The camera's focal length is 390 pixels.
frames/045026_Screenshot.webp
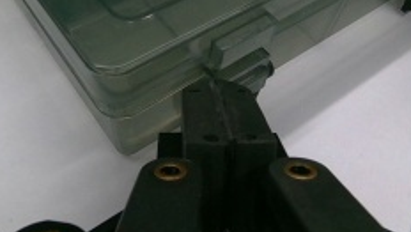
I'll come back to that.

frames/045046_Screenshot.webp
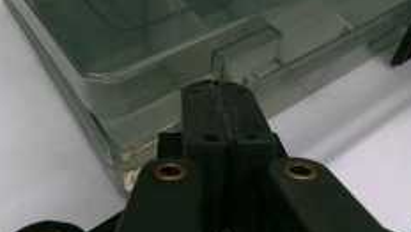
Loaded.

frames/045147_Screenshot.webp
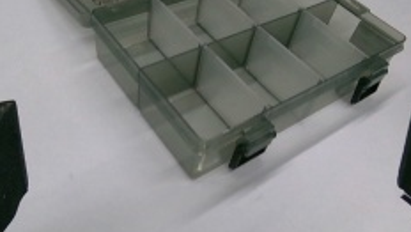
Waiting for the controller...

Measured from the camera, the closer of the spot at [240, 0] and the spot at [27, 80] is the spot at [27, 80].
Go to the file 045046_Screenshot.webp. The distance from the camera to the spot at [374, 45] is 0.176 m.
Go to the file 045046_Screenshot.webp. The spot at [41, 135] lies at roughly 0.149 m from the camera.
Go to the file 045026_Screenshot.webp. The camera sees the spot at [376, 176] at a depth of 0.138 m.
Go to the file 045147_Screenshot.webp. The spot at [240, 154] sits 0.224 m from the camera.
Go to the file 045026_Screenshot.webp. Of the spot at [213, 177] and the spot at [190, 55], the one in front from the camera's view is the spot at [213, 177].
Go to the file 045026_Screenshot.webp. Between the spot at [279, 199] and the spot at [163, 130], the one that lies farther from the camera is the spot at [163, 130].
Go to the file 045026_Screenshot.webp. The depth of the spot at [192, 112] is 0.089 m.
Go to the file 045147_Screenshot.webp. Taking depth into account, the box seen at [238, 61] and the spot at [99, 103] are 0.107 m apart.
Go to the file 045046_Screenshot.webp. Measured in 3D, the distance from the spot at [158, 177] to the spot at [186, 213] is 0.011 m.
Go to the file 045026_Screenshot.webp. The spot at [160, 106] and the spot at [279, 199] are 0.043 m apart.
